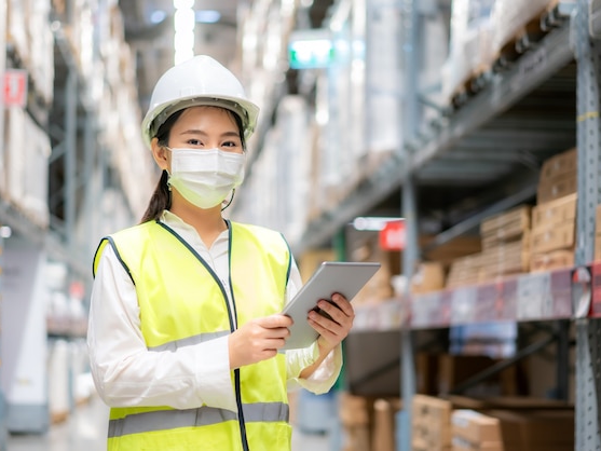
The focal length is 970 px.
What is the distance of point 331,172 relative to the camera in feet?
28.4

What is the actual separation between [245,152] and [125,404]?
2.32ft

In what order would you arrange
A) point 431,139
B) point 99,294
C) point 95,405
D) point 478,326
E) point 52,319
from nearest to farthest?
1. point 99,294
2. point 431,139
3. point 478,326
4. point 52,319
5. point 95,405

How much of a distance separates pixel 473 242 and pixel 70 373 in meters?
7.35

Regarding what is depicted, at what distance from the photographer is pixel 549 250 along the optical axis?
3953mm

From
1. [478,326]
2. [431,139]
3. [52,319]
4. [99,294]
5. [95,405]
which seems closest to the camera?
[99,294]

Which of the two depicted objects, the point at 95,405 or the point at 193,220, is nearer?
the point at 193,220

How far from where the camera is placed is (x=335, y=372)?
248 cm

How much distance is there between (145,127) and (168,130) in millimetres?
91

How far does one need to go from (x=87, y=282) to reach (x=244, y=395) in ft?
45.4

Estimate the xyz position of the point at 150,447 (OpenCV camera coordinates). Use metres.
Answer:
(-0.34, 0.51, 2.22)

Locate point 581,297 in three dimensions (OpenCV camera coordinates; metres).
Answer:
(0.96, 0.25, 3.33)

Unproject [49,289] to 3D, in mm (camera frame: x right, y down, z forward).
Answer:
(-3205, 818, 12370)

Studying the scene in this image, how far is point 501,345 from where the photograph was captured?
9648 millimetres

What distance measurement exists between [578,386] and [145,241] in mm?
1769

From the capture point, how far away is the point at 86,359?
15.4m

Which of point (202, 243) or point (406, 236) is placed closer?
point (202, 243)

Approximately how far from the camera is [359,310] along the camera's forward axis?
7752 millimetres

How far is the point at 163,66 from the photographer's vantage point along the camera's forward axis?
27.8 metres

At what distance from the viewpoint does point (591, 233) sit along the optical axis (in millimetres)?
3393

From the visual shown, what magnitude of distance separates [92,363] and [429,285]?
3.79m

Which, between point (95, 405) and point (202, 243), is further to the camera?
point (95, 405)

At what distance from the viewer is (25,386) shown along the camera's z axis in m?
9.98
